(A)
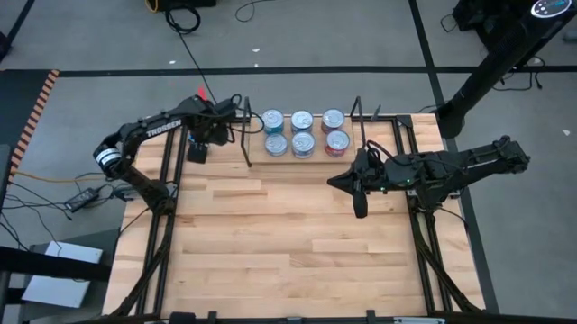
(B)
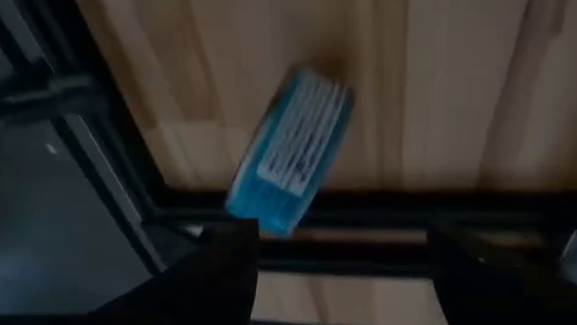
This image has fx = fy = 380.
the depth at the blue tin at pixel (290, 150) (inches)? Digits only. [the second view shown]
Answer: 6.4
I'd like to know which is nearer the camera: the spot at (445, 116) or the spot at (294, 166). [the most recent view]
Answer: spot at (294, 166)
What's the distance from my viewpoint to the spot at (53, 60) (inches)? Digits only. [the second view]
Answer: 8.8
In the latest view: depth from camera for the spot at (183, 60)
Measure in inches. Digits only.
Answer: 8.9
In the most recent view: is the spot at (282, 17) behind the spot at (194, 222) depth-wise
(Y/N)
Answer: N
